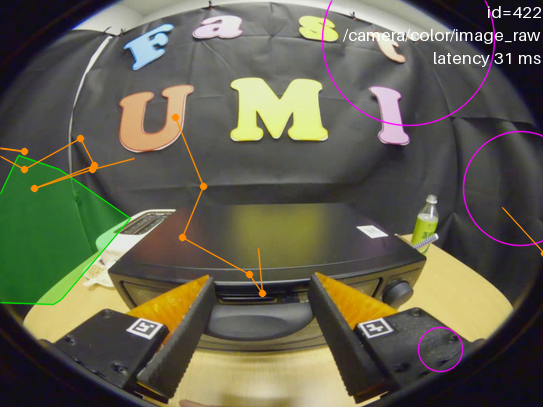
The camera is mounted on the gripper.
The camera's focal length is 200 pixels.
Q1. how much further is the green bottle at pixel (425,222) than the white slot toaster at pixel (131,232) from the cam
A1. 6.6 centimeters

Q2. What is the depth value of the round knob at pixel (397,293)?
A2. 13.9 centimeters

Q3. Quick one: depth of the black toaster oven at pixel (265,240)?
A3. 19.8 centimeters

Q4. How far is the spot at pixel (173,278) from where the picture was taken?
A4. 12.7 centimeters

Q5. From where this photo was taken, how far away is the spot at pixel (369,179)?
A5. 61.7 centimeters

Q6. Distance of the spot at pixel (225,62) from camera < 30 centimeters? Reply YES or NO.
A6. NO

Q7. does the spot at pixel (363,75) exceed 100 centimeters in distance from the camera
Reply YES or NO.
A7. NO

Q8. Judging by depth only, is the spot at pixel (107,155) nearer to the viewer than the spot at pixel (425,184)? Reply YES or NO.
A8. YES

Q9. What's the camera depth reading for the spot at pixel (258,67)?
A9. 54.4 centimeters

